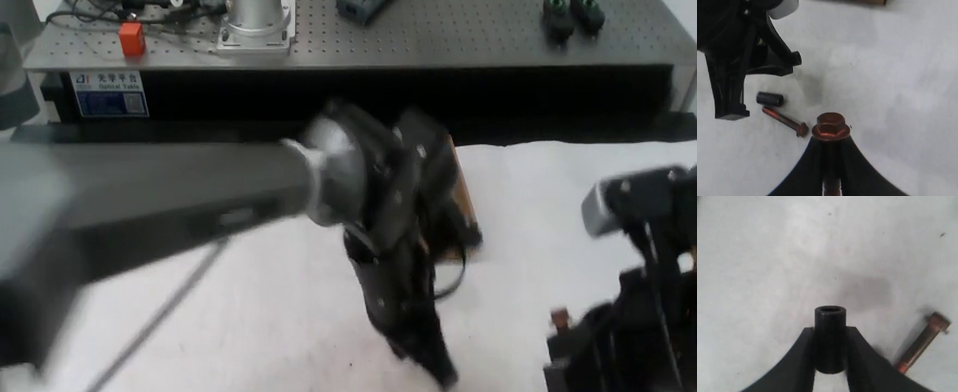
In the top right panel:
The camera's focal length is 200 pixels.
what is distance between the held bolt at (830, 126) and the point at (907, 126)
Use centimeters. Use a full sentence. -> The 3D distance between the held bolt at (830, 126) and the point at (907, 126) comes to 19.9 centimeters.
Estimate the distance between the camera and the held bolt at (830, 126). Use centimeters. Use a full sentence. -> The distance from the camera to the held bolt at (830, 126) comes out to 9.8 centimeters.
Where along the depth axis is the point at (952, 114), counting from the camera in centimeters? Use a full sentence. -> From the look of it, the point at (952, 114) is 26.3 centimeters from the camera.
